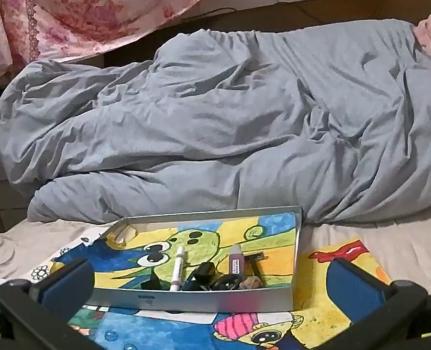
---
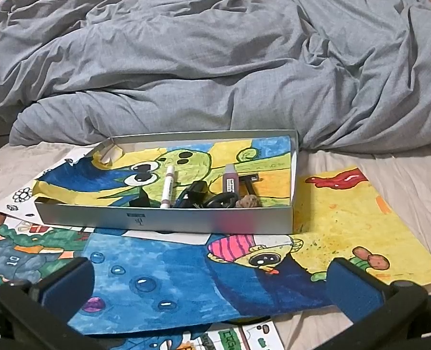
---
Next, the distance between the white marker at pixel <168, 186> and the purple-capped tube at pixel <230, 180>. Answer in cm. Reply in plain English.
Straight-line distance, the white marker at pixel <168, 186> to the purple-capped tube at pixel <230, 180>: 9.1 cm.
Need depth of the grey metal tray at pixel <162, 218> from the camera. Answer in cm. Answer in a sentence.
The camera depth at the grey metal tray at pixel <162, 218> is 40.7 cm.
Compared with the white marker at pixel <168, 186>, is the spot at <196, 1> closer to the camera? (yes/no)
no
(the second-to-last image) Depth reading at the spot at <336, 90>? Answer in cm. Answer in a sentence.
The spot at <336, 90> is at a depth of 70.7 cm.
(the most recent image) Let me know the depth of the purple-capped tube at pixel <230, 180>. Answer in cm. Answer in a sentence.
The camera sees the purple-capped tube at pixel <230, 180> at a depth of 46.6 cm.
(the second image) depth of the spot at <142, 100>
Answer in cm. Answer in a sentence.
Along the camera's viewing axis, the spot at <142, 100> is 67.8 cm out.
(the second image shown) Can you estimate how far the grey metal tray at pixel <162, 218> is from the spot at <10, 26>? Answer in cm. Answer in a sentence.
The distance separating the spot at <10, 26> and the grey metal tray at pixel <162, 218> is roughly 81.3 cm.
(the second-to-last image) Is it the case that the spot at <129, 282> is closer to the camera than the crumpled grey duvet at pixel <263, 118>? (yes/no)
yes
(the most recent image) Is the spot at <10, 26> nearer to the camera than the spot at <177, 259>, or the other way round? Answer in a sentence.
Weighing the spot at <177, 259> against the spot at <10, 26> for camera distance, the nearer is the spot at <177, 259>.
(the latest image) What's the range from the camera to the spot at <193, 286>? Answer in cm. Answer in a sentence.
The camera depth at the spot at <193, 286> is 32.6 cm.
